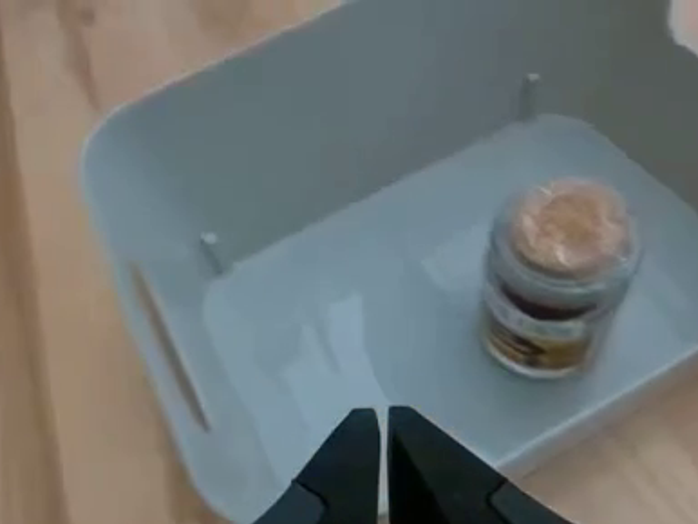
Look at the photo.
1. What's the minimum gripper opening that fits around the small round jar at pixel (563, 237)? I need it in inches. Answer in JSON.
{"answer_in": 1.4}
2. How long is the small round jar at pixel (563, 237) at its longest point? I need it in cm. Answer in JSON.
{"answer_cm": 6.0}
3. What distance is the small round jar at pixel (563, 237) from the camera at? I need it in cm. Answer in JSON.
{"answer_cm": 15.1}
